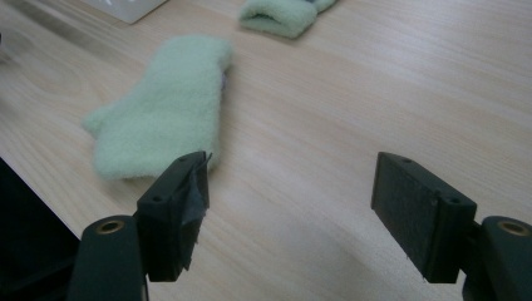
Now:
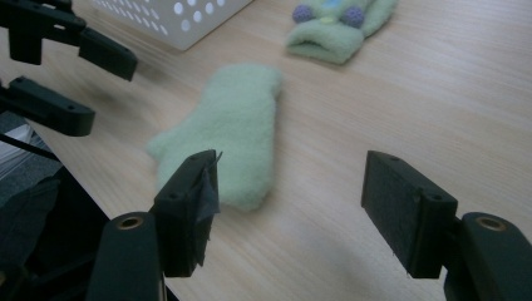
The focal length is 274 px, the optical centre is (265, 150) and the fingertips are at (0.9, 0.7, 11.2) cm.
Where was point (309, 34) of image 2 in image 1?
[261, 6]
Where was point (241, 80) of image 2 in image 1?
[187, 52]
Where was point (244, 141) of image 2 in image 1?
[186, 112]
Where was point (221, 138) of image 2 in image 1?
[163, 110]
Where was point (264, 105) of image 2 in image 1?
[209, 76]
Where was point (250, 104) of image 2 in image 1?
[195, 75]
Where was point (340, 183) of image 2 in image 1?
[292, 157]
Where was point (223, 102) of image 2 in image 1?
[166, 73]
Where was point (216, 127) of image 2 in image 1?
[158, 99]
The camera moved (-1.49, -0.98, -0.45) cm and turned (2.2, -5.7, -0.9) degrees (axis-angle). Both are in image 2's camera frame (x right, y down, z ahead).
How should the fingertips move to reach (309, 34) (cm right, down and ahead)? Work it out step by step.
Same point in image 1: (261, 6)
Lens distortion: small
Corrected for the turn = (261, 6) rotated by (-2.2, 5.7, 0.9) degrees = (290, 19)
Shift in x = 290 - 309 = -19 px
Pixels from centre = 290 - 265 = 25 px
Depth = (focal length · move right - pixels from centre · move ahead) / shift = (274 · (-1.49) - 25 · (-0.45)) / (-19) = (-408.26 - (-11.25)) / (-19) = -397.01 / (-19) = 20.9 cm
Right of the camera = (x - centre x) · depth / focal length = (309 - 265) · 20.9 / 274 = 3.4 cm
Down from the camera = (y - centre y) · depth / focal length = (34 - 150) · 20.9 / 274 = -8.8 cm
From the fingertips = (right, down, depth) - fingertips = (3.4, -8.8, 20.9) - (0.9, 0.7, 11.2) = (2.5, -9.5, 9.7) cm
Between the fingers? no
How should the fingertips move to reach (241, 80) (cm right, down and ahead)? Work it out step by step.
Same point in image 1: (187, 52)
Lens distortion: small
Corrected for the turn = (187, 52) rotated by (-2.2, 5.7, 0.9) degrees = (218, 65)
Shift in x = 218 - 241 = -23 px
Pixels from centre = 218 - 265 = -47 px
Depth = (focal length · move right - pixels from centre · move ahead) / shift = (274 · (-1.49) - (-47) · (-0.45)) / (-23) = (-408.26 - 21.15) / (-23) = -429.41 / (-23) = 18.7 cm
Right of the camera = (x - centre x) · depth / focal length = (241 - 265) · 18.7 / 274 = -1.6 cm
Down from the camera = (y - centre y) · depth / focal length = (80 - 150) · 18.7 / 274 = -4.8 cm
From the fingertips = (right, down, depth) - fingertips = (-1.6, -4.8, 18.7) - (0.9, 0.7, 11.2) = (-2.5, -5.5, 7.5) cm
Between the fingers? no
